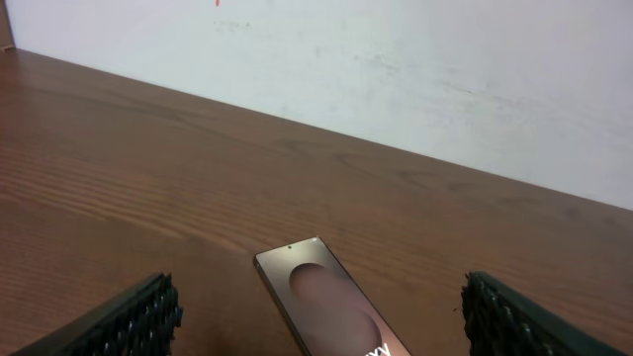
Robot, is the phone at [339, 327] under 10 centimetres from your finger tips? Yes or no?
no
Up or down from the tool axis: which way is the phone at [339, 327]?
down
